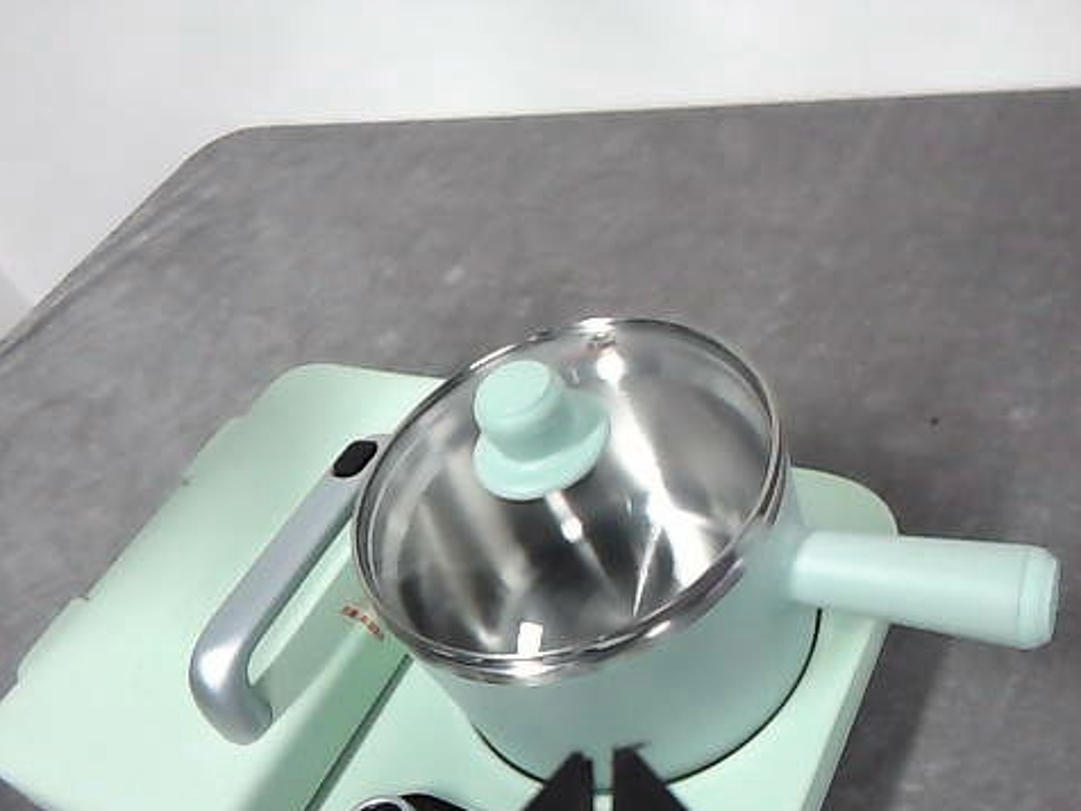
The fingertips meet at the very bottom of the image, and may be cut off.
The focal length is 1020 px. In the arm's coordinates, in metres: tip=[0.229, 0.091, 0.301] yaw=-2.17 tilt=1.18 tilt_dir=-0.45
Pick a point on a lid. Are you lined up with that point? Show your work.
Lid: pixel (575, 489)
Going straight down, the gripper lands: below the image
Offset right in the image ≈ -0.050 m
Offset up in the image ≈ 0.186 m
Image right, in the arm's axes = (cos(yaw), sin(yaw)) = (cos(-2.17), sin(-2.17)) = (-0.564, -0.826)
Image up, in the arm's axes = (-sin(yaw), cos(yaw)) = (0.826, -0.564)
Move = offset right × image right + offset up × image up = -0.050 × (-0.564, -0.826) + 0.186 × (0.826, -0.564) = (0.182, -0.064) m
Target = tip + move = (0.229, 0.091) + (0.182, -0.064) = (0.411, 0.027) m
Length of the move = √(0.182² + (-0.064)²) = 0.193 m
Lined up (within 0.02 m)? 0.193 ≥ 0.02, so no
